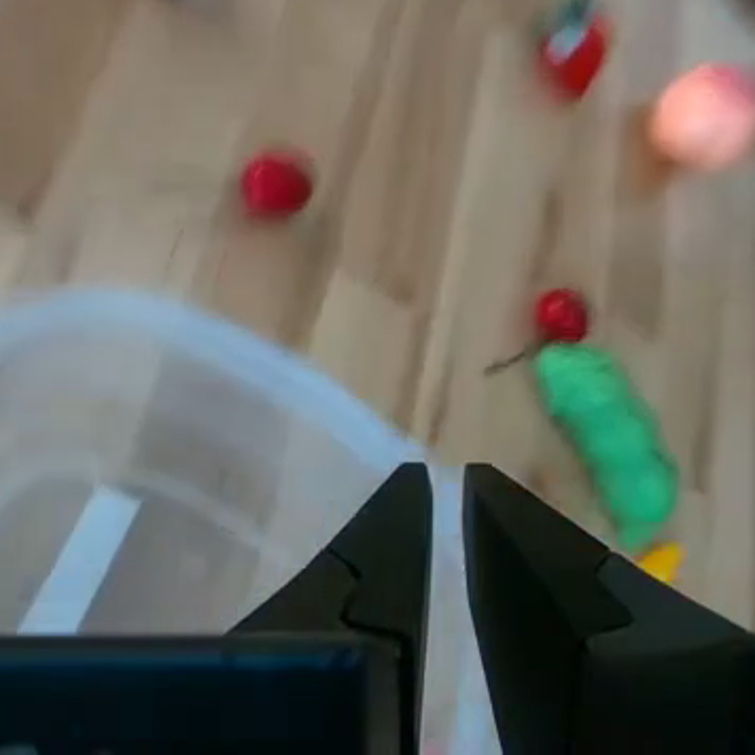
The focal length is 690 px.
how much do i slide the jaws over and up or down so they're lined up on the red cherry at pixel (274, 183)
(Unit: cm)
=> Left by 4.7 centimetres / up by 4.1 centimetres.
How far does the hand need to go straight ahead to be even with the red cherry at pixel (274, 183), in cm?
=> 11.9 centimetres.
